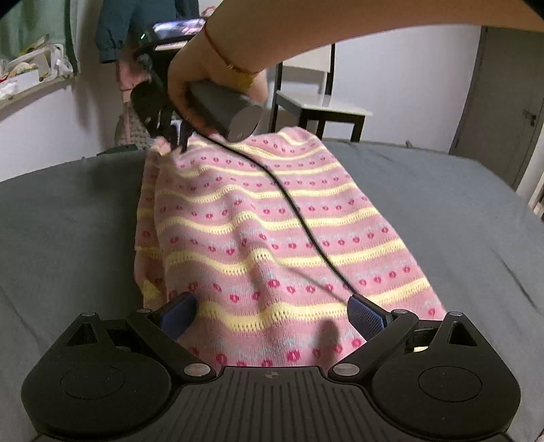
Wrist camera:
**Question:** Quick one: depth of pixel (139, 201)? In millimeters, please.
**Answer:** 254mm

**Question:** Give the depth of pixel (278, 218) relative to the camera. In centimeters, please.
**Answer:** 26.5cm

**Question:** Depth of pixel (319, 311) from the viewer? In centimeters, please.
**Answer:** 18.5cm

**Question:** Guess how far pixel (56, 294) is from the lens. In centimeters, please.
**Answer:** 16.6cm

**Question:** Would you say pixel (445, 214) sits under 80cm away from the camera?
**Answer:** yes

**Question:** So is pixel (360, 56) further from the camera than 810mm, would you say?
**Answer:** yes

